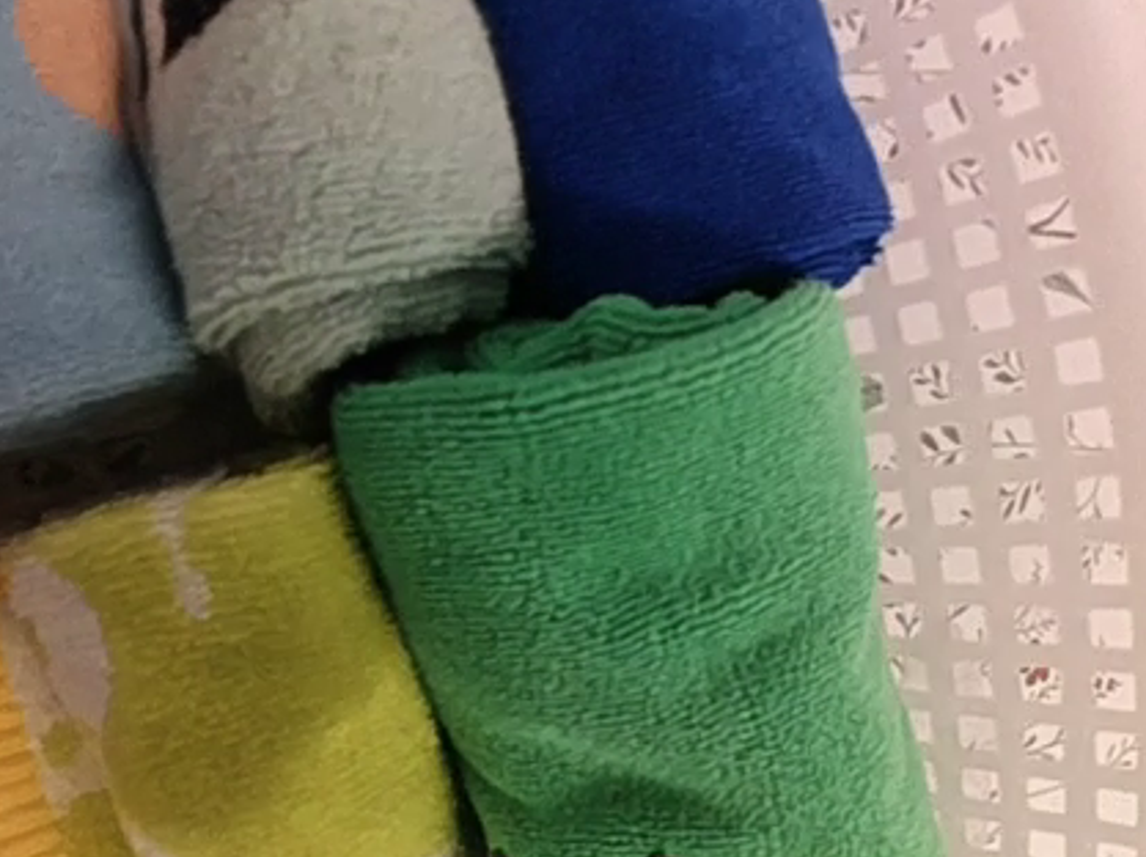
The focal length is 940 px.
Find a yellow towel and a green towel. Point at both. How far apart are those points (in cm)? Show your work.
Yellow towel: at (174, 732), depth: about 10.6 cm
Green towel: at (614, 504), depth: about 10.7 cm
Gap in the image plane: about 6.2 cm
Depth gap = 10.7 - 10.6 = 0.1 cm
Total distance = sqrt(gap in the image plane^2 + depth gap^2) = sqrt(6.2^2 + 0.1^2) = 6.2 cm
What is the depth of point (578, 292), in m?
0.127
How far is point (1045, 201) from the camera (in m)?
0.125
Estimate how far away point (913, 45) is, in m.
0.135
